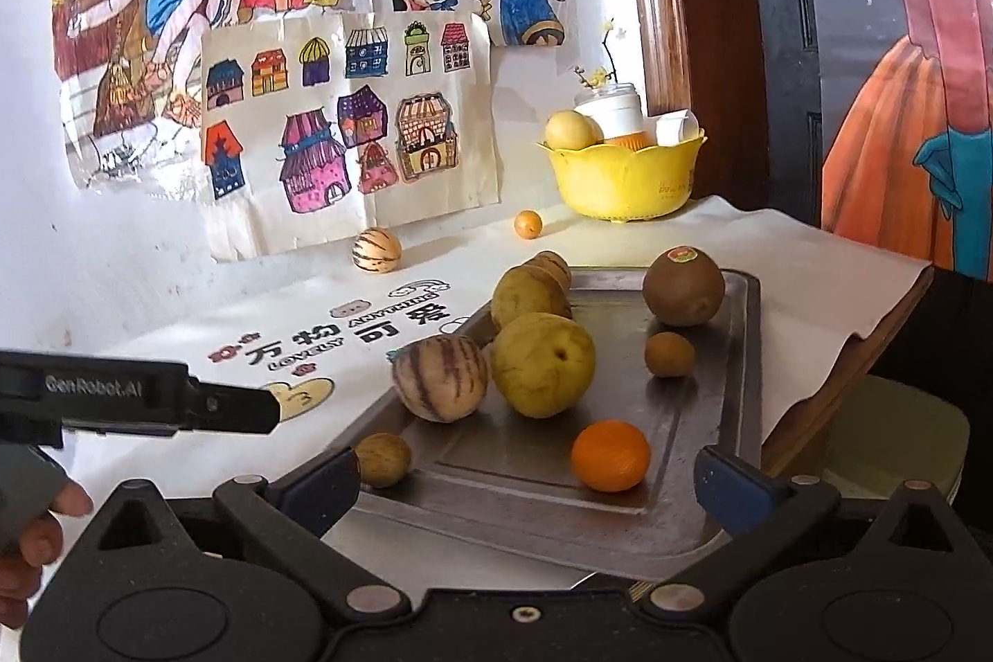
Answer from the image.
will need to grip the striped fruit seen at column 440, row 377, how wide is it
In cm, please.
5.1 centimetres
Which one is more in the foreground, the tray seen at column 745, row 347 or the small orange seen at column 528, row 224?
The tray
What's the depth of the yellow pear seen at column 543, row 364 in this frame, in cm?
24.8 centimetres
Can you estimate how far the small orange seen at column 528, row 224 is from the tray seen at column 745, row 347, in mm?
354 millimetres
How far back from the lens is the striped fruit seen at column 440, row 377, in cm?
26.2 centimetres
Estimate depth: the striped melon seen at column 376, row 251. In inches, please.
20.5 inches
